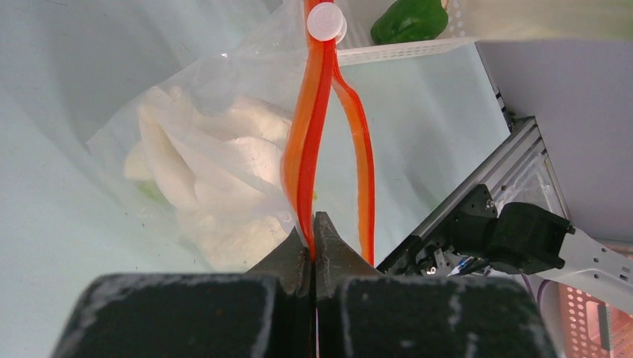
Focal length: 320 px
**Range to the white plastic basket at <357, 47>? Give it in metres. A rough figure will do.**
About 0.43 m.

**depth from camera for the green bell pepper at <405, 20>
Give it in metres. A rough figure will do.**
About 0.40 m.

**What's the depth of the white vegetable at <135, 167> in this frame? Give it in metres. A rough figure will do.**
About 0.31 m.

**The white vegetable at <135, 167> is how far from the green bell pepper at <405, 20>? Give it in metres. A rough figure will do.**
About 0.35 m.

